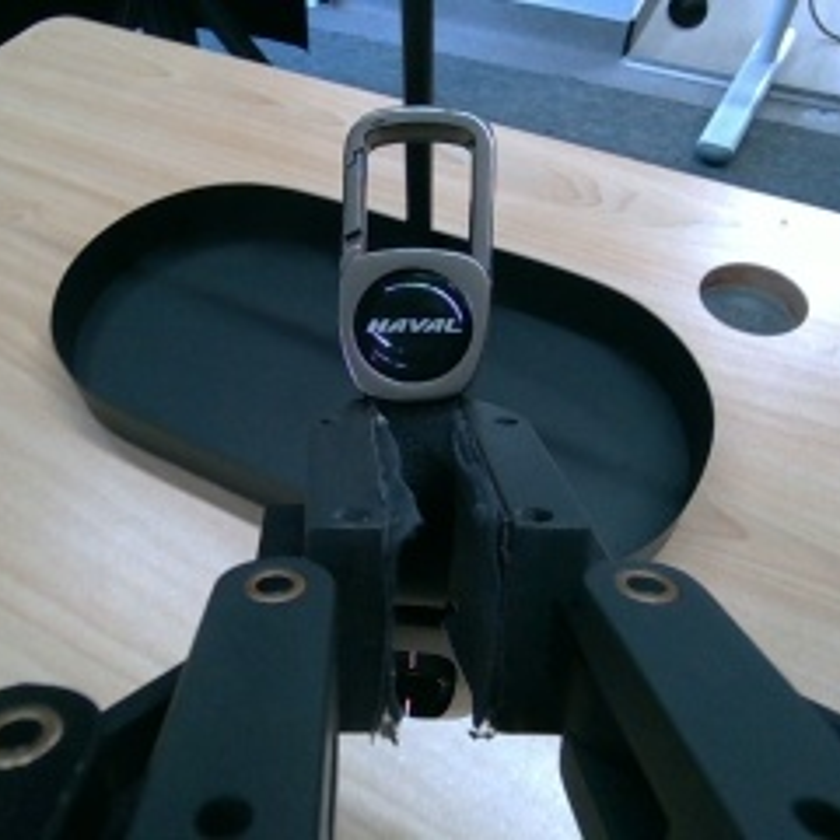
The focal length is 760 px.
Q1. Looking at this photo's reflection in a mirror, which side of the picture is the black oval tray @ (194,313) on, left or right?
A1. right

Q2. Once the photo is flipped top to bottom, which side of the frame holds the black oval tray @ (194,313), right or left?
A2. left

